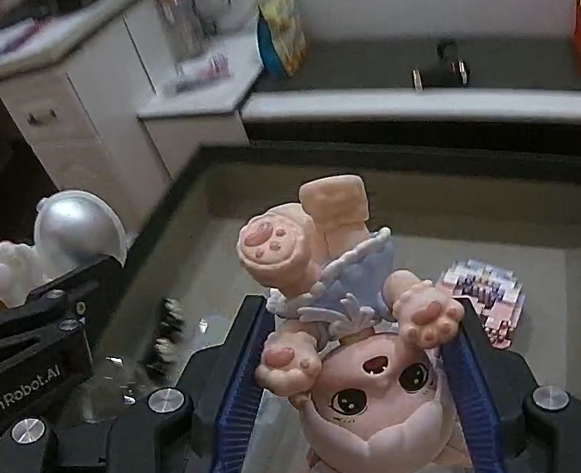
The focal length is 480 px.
Is the surface at [475, 157] out past 20 cm from the camera?
(A) No (B) Yes
B
which one is more distant the surface at [555, 239] or the surface at [565, 342]
(A) the surface at [565, 342] (B) the surface at [555, 239]
B
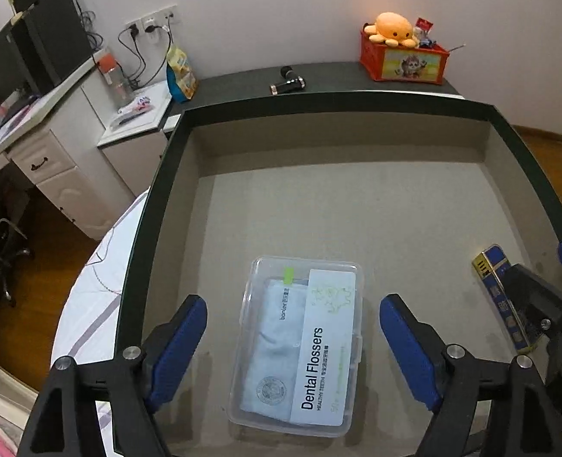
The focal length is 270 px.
Is the surface at [348, 221] out past 33 cm from the camera?
(A) No (B) Yes
A
which one is more distant the surface at [266, 334] or the surface at [159, 350]
(A) the surface at [159, 350] (B) the surface at [266, 334]
B
